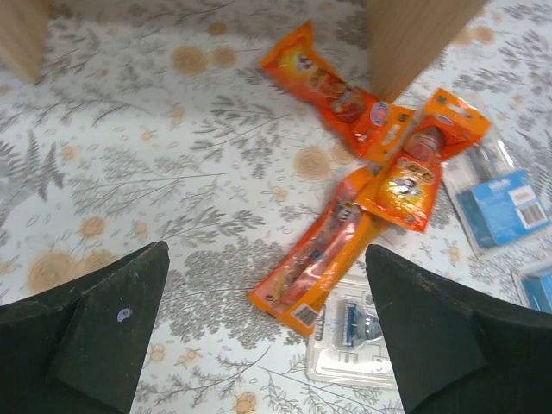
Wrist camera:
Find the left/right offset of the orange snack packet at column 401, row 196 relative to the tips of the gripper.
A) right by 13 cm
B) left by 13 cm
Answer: A
